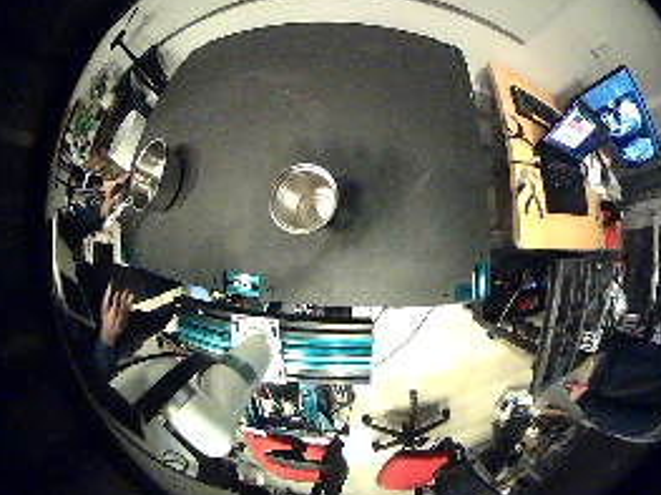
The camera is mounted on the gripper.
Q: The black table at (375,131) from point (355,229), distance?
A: 23.1 centimeters
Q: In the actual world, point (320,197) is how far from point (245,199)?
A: 19.5 centimeters
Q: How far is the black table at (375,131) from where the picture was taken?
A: 37.9 centimeters
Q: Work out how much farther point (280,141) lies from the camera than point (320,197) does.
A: 8.2 centimeters
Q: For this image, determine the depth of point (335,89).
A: 39.3 centimeters
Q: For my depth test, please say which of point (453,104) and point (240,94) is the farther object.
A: point (240,94)
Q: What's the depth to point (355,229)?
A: 38.1 centimeters
